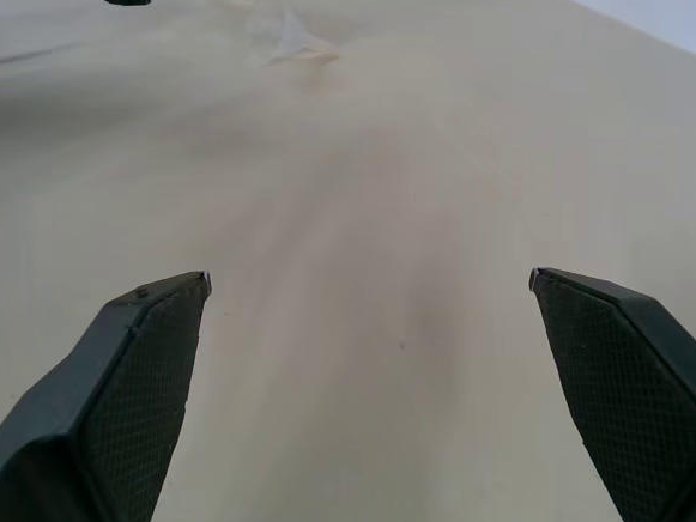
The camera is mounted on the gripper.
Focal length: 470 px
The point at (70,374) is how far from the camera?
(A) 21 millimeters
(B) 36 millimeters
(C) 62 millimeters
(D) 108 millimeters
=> (C) 62 millimeters
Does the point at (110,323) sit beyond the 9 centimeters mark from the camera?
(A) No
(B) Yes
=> (A) No
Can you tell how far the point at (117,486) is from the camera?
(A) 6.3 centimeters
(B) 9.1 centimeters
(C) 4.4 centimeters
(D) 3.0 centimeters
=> (A) 6.3 centimeters
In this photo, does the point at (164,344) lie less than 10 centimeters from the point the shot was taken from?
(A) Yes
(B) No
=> (A) Yes
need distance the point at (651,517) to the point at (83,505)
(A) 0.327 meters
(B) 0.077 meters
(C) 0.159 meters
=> (B) 0.077 meters
